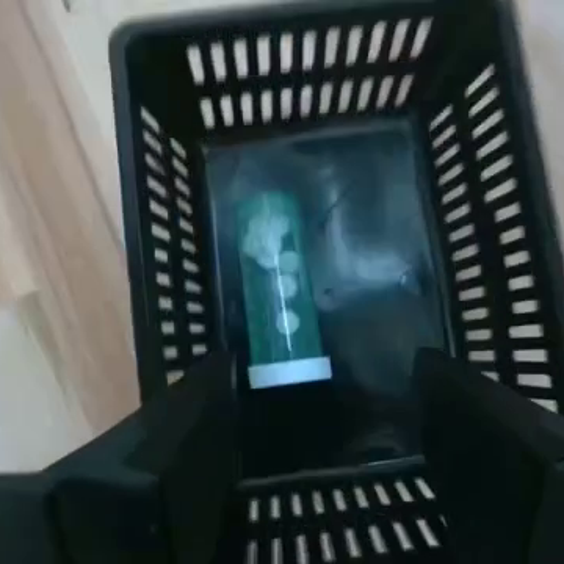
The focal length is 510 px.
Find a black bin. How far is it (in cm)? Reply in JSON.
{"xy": [350, 104], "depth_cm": 17.9}
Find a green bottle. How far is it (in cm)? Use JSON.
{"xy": [290, 361], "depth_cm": 16.2}
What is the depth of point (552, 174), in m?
0.188
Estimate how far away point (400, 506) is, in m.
0.153
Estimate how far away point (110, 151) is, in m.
0.191
